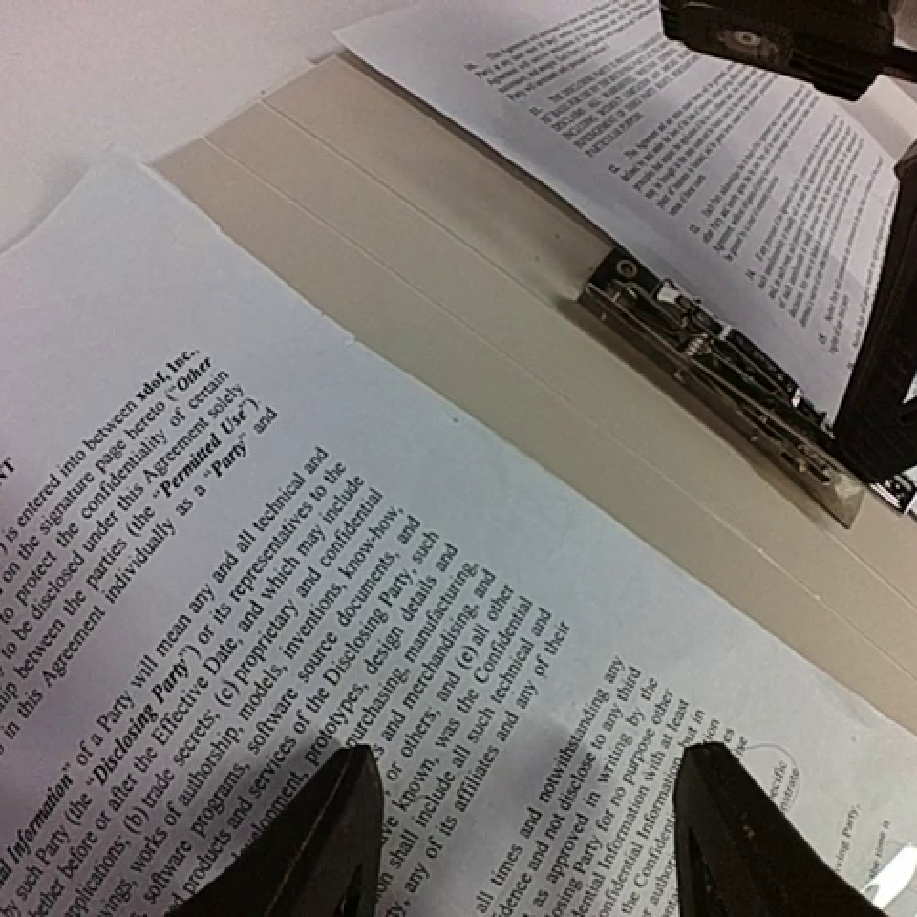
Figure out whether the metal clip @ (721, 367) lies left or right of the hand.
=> Right, no doubt.
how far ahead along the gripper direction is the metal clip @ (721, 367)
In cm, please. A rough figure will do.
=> Roughly 9 cm ahead of the tips.
